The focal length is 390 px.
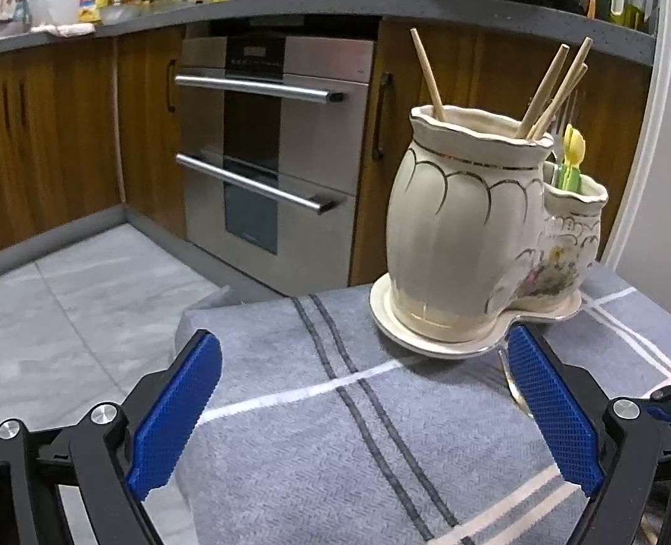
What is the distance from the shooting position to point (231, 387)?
21.9 centimetres

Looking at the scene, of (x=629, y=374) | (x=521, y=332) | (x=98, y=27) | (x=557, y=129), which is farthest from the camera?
(x=98, y=27)

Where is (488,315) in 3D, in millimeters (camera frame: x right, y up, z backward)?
(94, -29, -226)

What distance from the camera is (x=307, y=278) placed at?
886mm

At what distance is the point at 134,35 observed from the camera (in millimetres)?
953

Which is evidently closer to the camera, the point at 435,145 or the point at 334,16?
the point at 435,145

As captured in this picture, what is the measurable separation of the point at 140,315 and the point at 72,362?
0.256 m

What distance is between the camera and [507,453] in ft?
0.617

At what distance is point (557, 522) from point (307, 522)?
12.6cm

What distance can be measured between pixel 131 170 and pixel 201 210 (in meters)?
0.453

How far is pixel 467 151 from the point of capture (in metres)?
0.174

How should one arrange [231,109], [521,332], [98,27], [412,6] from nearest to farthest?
[521,332], [412,6], [231,109], [98,27]

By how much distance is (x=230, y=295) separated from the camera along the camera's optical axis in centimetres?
112.2

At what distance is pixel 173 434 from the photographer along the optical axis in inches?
3.24

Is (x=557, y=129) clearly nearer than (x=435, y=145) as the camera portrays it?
No

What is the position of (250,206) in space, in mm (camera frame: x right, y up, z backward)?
(-207, 155, -907)

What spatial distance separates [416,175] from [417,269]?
53 mm

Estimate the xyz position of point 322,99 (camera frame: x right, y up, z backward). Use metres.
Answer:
(-0.026, 0.291, -0.607)

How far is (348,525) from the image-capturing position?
0.154 metres

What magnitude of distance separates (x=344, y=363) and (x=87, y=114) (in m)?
1.364

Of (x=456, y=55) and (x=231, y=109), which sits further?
(x=231, y=109)

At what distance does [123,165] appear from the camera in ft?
4.148

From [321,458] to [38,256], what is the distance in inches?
57.42
